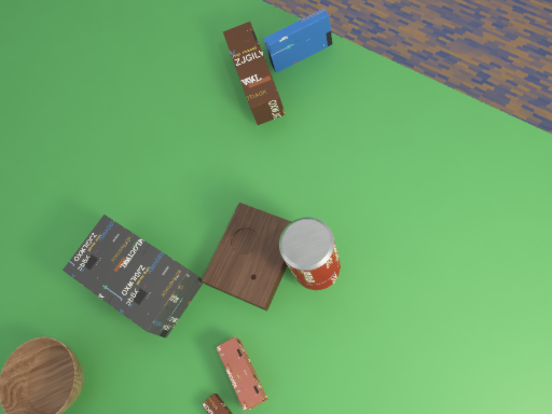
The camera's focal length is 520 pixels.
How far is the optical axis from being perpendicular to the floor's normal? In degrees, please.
67
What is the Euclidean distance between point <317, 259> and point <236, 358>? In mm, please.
177
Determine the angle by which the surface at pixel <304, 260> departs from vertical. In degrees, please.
88
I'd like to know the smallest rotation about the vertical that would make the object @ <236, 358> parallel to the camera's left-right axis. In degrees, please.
63
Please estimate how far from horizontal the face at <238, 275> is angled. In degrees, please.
0
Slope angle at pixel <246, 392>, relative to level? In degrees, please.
0
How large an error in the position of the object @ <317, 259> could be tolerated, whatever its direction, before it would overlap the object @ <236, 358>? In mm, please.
111
